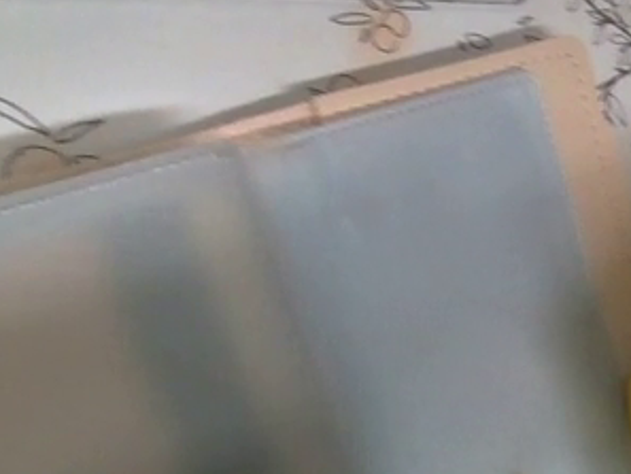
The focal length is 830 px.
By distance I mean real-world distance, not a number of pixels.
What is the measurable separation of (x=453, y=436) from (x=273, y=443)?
0.032m

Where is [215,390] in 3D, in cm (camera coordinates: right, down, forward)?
(-1.3, 2.1, 11.1)

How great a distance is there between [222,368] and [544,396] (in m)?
0.060

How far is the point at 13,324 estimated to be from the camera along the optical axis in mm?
101

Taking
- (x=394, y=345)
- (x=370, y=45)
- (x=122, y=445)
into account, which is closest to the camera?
(x=122, y=445)

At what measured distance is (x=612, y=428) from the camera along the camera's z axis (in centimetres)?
14.7

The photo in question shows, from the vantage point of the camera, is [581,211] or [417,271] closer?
[417,271]

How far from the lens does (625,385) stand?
0.150m

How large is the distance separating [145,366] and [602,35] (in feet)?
0.387

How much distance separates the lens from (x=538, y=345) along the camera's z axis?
14.1 centimetres

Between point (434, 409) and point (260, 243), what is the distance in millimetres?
38

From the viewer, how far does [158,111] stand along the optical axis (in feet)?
0.422

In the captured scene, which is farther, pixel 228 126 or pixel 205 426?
pixel 228 126

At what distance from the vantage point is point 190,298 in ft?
0.366

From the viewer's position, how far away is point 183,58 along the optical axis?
132mm

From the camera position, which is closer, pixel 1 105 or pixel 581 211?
pixel 1 105

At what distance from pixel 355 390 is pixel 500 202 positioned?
0.142 ft

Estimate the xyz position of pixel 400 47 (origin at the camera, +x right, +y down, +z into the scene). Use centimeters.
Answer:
(1.5, -3.3, 14.9)

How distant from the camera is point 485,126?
143 mm

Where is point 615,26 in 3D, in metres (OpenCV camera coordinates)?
(0.062, -0.043, 0.173)

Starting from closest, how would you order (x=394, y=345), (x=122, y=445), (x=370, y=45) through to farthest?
(x=122, y=445) < (x=394, y=345) < (x=370, y=45)

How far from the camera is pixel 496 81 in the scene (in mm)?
147

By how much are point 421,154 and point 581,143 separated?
0.039 meters
